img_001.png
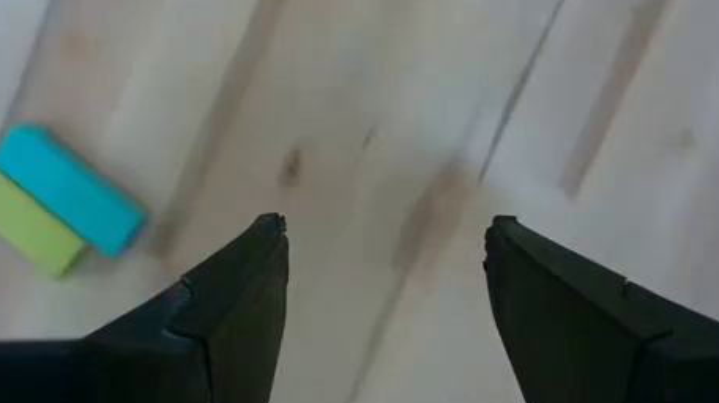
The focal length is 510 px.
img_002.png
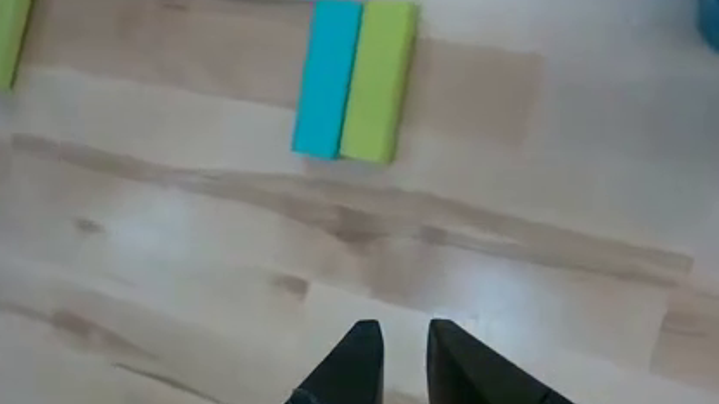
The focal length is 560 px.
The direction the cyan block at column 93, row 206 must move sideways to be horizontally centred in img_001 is right.
